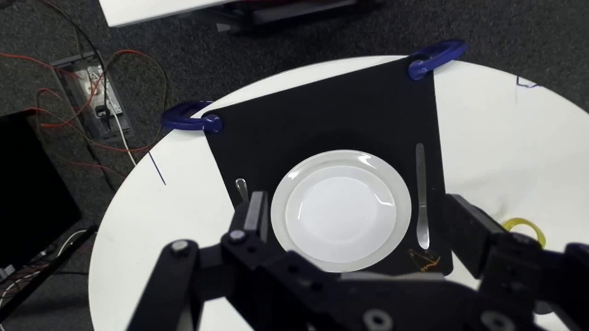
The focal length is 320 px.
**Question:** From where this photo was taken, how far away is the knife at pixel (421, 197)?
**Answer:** 55.5 cm.

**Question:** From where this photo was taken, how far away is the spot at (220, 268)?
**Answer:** 10.9 cm.

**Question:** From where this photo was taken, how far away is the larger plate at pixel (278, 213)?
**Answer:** 54.9 cm.

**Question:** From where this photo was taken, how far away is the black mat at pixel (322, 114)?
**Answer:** 50.5 cm.

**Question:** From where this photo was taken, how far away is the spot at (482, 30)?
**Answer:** 113.2 cm.

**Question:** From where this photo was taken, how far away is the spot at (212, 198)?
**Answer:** 56.7 cm.

